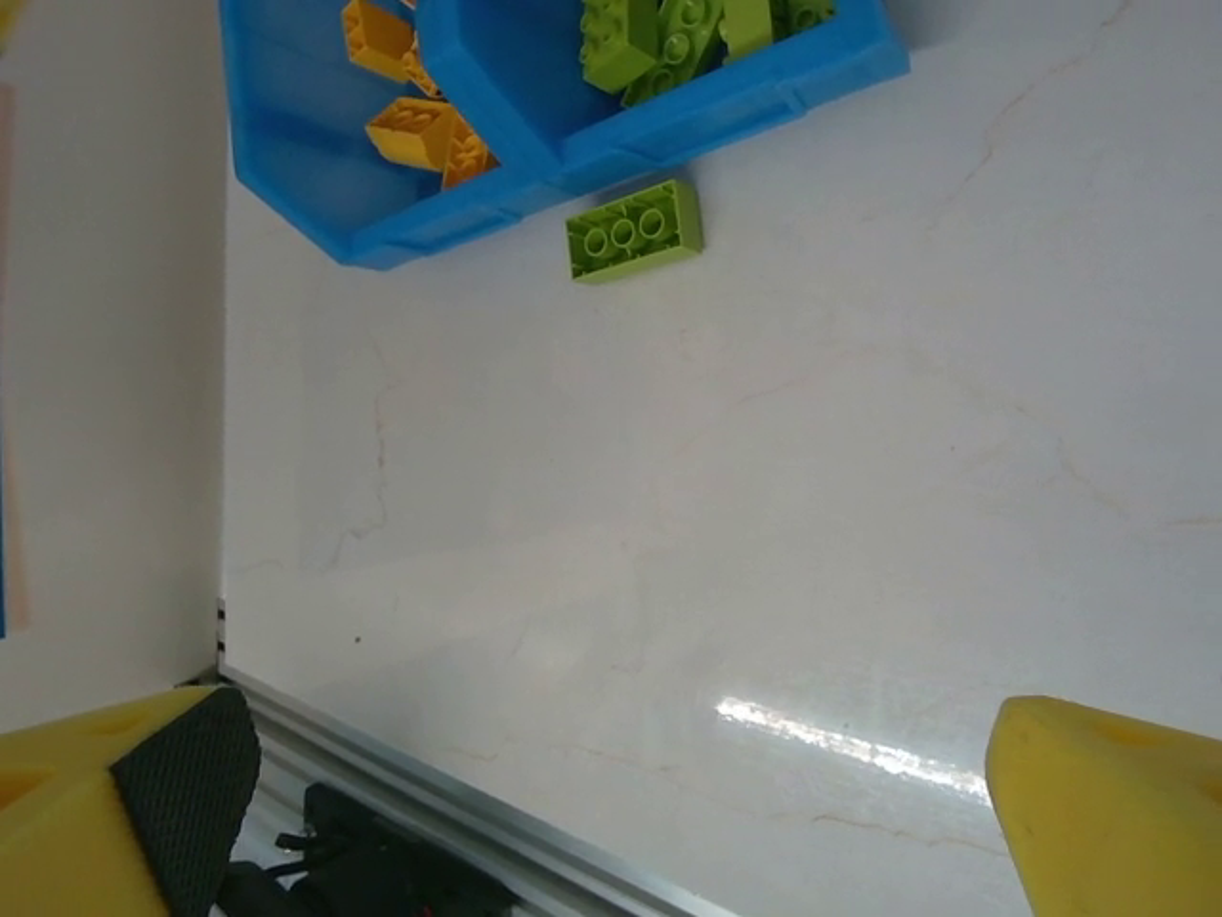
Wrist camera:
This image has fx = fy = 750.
Would you mind estimating how wide the lime green lego located at 642,230 is in mm?
Answer: 35 mm.
i wonder if the small orange-yellow studded plastic brick located at 413,132 is wider than 73 mm
Answer: No.
Need depth of the shallow translucent blue plastic tray located at 562,138 from the camera. Report lengths in mm.
Answer: 333 mm.
What distance is there between the shallow translucent blue plastic tray located at 562,138 and the lime-green brick located at 701,46 in mm?
Answer: 76 mm.
